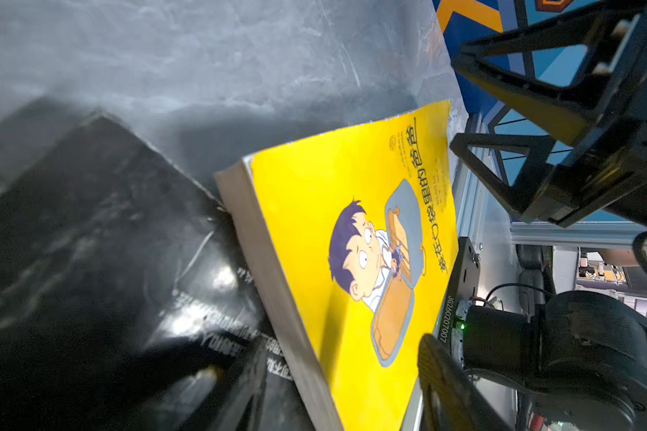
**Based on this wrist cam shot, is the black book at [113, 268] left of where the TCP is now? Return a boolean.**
true

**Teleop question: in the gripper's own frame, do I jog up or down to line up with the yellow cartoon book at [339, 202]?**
In the tool frame, pointing straight at the yellow cartoon book at [339, 202] requires the gripper to move up.

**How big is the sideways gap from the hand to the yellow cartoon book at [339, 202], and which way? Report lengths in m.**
The sideways correction needed to align the end effector with the yellow cartoon book at [339, 202] is 0.001 metres left.

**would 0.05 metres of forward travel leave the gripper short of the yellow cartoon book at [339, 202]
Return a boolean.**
false

